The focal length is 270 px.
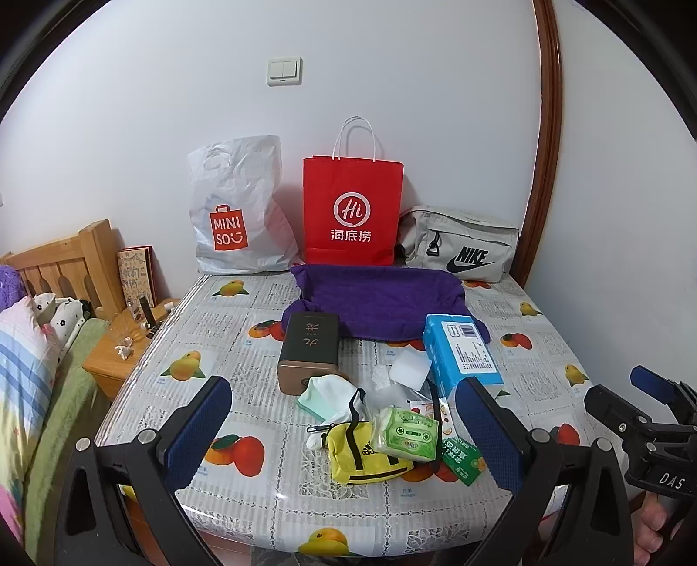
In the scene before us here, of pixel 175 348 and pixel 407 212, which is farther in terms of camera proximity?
pixel 407 212

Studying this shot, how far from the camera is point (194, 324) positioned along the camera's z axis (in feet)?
1.525

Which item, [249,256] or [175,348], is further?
[249,256]

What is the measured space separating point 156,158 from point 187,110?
176mm

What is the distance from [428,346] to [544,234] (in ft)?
2.149

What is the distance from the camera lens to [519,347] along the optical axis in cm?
46.3

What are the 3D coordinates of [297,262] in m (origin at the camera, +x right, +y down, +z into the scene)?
(-0.120, -0.102, 0.675)

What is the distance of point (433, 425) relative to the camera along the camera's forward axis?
11.17 inches

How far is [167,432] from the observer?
0.064m

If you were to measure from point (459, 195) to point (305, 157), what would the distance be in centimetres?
45.7

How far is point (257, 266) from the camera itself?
600 millimetres

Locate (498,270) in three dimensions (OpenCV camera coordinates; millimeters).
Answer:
(434, -91, 662)

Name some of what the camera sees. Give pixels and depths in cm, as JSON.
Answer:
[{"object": "yellow pouch", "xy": [363, 453], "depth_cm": 27.2}]

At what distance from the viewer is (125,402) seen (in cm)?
29.5

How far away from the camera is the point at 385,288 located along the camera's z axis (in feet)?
1.995

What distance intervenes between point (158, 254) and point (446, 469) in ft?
3.200

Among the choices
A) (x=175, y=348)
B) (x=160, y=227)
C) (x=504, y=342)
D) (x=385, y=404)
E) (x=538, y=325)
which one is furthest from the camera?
(x=160, y=227)

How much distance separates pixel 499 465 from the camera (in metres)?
0.065
